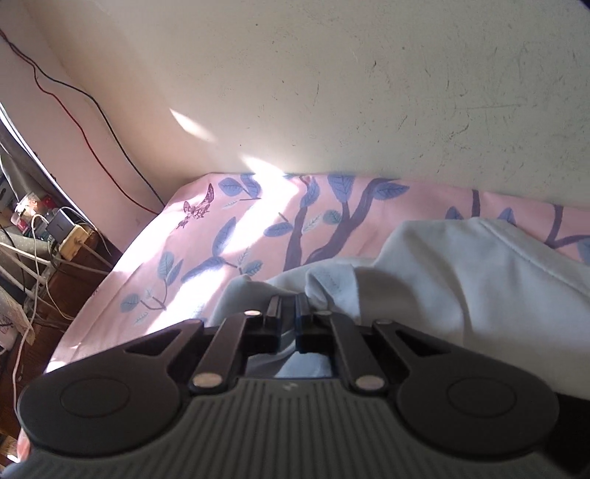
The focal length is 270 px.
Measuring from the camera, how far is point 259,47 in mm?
203

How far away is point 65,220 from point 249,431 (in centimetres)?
62.9

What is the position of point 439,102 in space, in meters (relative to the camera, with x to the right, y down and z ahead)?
(0.109, -0.101, 0.163)

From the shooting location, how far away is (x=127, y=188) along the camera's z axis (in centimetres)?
48.7

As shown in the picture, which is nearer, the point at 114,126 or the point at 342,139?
the point at 342,139

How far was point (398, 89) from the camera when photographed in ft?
0.576

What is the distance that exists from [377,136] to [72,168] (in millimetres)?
523

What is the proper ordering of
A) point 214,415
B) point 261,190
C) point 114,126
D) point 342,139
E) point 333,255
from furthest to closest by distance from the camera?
point 114,126
point 261,190
point 342,139
point 333,255
point 214,415

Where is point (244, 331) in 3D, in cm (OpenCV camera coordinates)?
(-1.6, 3.0, 8.7)

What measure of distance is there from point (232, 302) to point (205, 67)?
10.30 inches

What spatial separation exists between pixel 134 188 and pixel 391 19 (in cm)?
54.0

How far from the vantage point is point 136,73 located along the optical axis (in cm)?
29.8

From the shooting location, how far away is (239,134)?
0.318 meters

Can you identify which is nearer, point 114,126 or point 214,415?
point 214,415

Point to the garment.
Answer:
[461, 287]

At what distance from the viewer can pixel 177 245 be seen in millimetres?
302

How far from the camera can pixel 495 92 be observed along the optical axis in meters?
0.128

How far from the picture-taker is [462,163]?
0.187m
